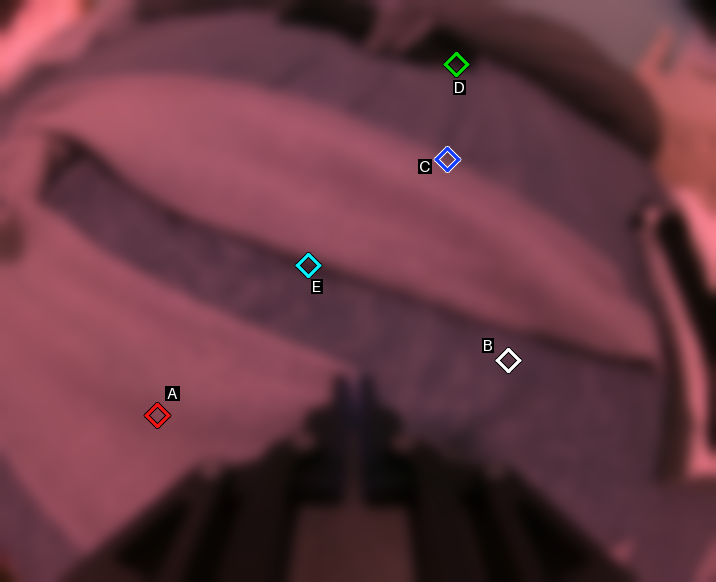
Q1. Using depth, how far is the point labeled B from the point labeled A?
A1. 20.4 cm

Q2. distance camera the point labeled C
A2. 25.2 cm

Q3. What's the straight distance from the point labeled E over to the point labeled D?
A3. 54.8 cm

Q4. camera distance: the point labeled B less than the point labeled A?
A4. no

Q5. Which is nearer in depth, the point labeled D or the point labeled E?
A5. the point labeled E

